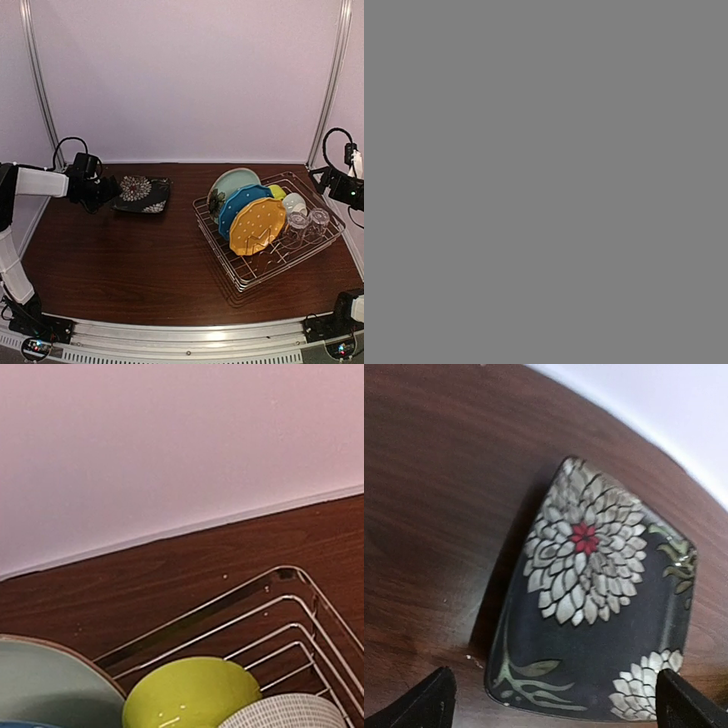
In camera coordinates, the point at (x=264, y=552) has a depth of 51.5 cm.
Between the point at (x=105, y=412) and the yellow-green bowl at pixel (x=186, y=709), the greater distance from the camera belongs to the point at (x=105, y=412).
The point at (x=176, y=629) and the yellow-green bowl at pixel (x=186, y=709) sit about 8.4 cm from each other.
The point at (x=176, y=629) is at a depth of 34.2 cm.
